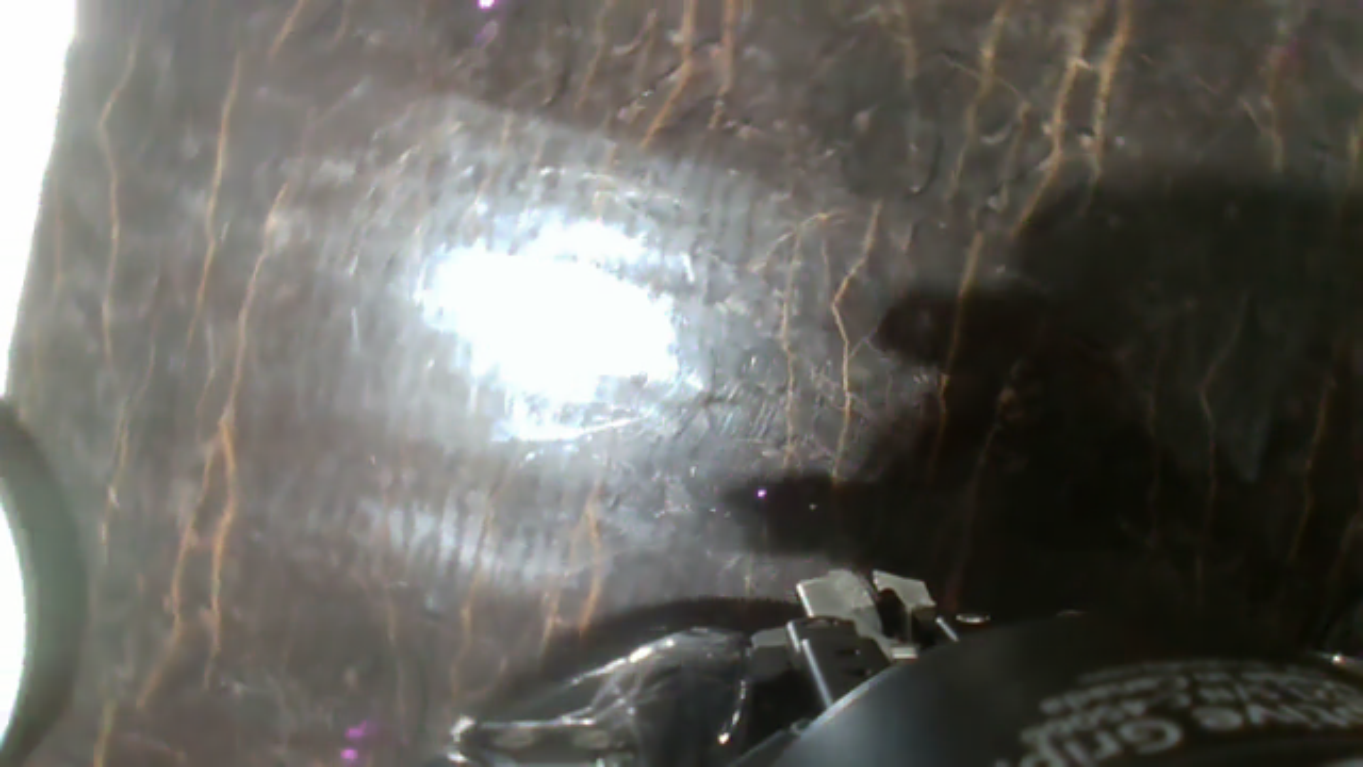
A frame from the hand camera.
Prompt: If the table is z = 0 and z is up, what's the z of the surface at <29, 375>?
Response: 0.0 cm

